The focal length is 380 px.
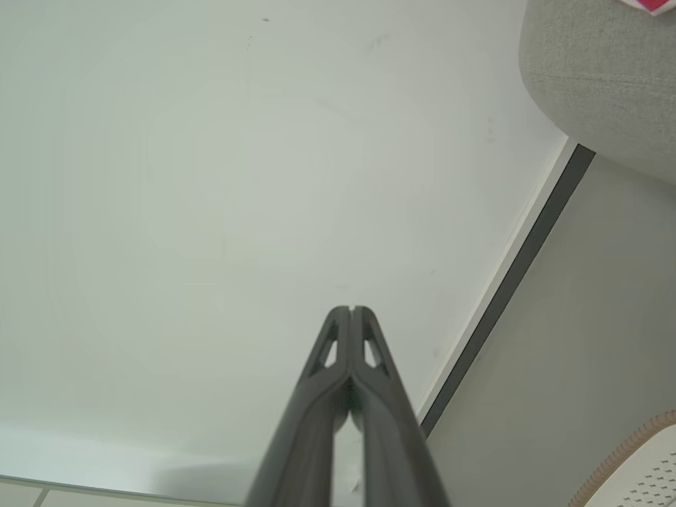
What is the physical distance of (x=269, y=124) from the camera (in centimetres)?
62.1

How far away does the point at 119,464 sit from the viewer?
0.975 metres

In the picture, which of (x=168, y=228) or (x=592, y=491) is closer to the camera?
(x=592, y=491)

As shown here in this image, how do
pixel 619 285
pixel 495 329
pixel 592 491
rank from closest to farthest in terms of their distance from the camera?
pixel 592 491
pixel 619 285
pixel 495 329

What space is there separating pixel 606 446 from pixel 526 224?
1.274 feet

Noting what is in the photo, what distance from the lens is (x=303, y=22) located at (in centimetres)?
56.3

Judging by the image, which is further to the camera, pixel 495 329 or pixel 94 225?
pixel 495 329

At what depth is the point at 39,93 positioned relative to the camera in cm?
59.6

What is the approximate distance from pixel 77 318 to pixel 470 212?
31.50 inches

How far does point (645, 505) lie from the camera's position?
33.8 cm

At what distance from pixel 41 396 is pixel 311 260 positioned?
732 millimetres

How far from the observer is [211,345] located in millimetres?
805

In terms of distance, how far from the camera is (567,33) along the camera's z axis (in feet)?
0.949

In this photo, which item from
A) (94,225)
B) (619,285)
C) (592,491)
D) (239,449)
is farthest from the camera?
(239,449)

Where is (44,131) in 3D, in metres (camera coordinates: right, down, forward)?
(-0.462, -0.191, 0.620)

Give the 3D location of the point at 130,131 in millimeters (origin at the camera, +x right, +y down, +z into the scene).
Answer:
(-326, -190, 623)

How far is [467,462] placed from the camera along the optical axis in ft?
2.583

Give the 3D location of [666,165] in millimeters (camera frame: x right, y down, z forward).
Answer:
(232, -63, 256)

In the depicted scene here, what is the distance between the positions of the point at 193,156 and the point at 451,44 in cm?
43.4

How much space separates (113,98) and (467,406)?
0.910 m

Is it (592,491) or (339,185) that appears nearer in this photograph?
(592,491)

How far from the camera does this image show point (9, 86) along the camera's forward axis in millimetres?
590

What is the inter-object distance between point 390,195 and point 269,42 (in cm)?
29.3
